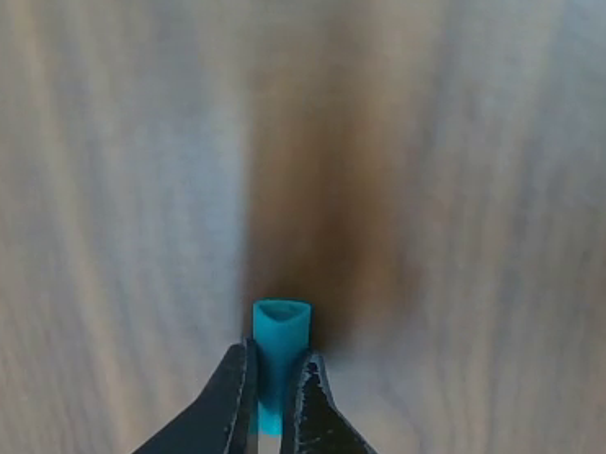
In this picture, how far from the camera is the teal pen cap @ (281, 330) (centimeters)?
The depth is 13.4 centimeters.
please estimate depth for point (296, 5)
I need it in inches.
Around 4.7 inches.
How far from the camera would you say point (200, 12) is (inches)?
Roughly 4.8 inches from the viewpoint.
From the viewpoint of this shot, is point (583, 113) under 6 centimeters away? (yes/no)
no
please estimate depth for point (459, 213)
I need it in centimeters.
Close to 13.2 centimeters.
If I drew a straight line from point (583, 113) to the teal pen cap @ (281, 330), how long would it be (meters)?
They're about 0.074 meters apart.
